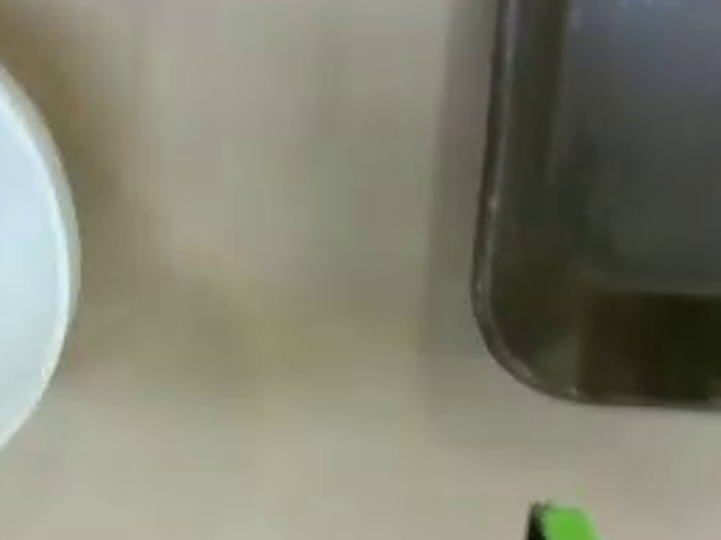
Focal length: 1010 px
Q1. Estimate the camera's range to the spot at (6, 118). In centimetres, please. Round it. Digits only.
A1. 18

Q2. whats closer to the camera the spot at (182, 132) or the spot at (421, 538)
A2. spot at (182, 132)

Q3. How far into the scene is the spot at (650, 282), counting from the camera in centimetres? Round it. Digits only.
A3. 24

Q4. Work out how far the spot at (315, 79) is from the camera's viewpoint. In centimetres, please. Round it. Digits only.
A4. 22

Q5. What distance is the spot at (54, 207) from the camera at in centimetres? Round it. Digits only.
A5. 19

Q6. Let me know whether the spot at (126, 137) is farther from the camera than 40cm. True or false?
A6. false

